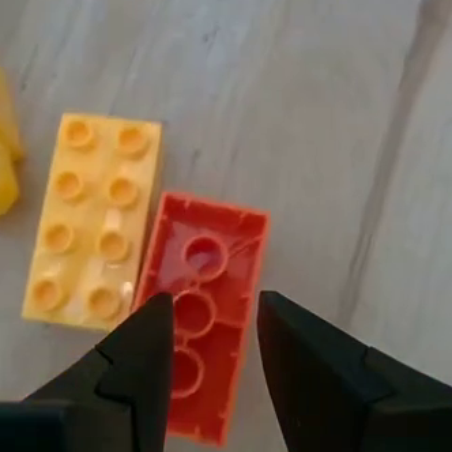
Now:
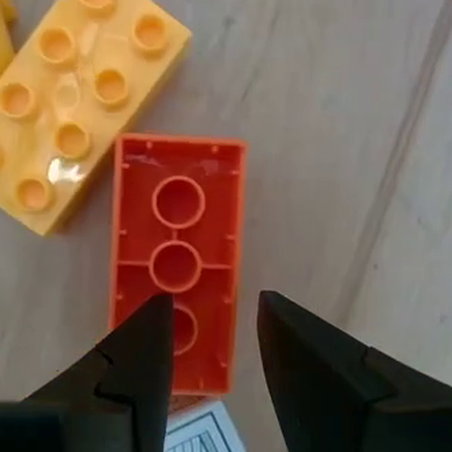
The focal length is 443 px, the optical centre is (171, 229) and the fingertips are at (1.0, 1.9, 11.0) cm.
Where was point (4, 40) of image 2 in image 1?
[9, 173]
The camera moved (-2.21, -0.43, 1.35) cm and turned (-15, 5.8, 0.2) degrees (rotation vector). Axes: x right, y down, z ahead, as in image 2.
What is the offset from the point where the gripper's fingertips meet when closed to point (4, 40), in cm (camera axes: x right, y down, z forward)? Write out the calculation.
In image 1: (9, 173)
Lens distortion: small
Corrected for the turn = (9, 173) rotated by (15, -5.8, -0.2) degrees = (-59, 43)
Shift in x = -59 - 4 = -63 px
Pixels from centre = -59 - 171 = -230 px
Depth = (focal length · move right - pixels from centre · move ahead) / shift = (443 · (-2.21) - (-230) · 1.35) / (-63) = (-979.03 - (-310.5)) / (-63) = -668.53 / (-63) = 10.6 cm
Right of the camera = (x - centre x) · depth / focal length = (4 - 171) · 10.6 / 443 = -4.0 cm
Down from the camera = (y - centre y) · depth / focal length = (40 - 229) · 10.6 / 443 = -4.5 cm
Offset = (right, down, depth) - fingertips = (-4.0, -4.5, 10.6) - (1.0, 1.9, 11.0) = (-5.0, -6.4, -0.4) cm
Is that point where the fingertips would close? no
